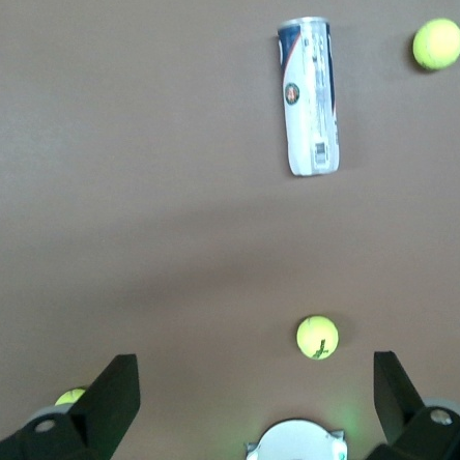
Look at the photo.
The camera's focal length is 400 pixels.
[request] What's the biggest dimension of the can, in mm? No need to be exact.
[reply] 208 mm
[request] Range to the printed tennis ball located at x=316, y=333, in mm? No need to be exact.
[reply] 646 mm
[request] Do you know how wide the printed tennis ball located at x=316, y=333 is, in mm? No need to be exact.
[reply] 68 mm
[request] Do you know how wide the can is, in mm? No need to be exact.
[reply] 68 mm
